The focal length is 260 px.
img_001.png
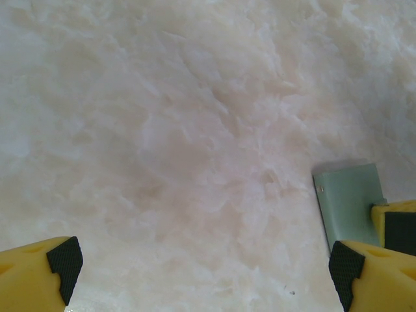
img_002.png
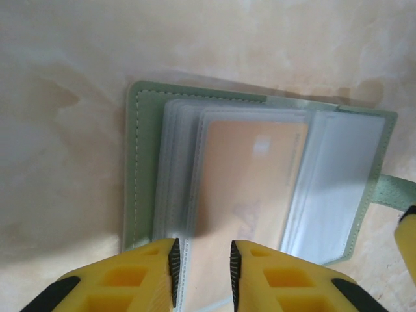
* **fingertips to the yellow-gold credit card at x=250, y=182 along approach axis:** 2.5cm
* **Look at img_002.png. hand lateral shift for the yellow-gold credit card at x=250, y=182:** right by 1.9cm
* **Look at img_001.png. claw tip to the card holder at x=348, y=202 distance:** 21.9cm
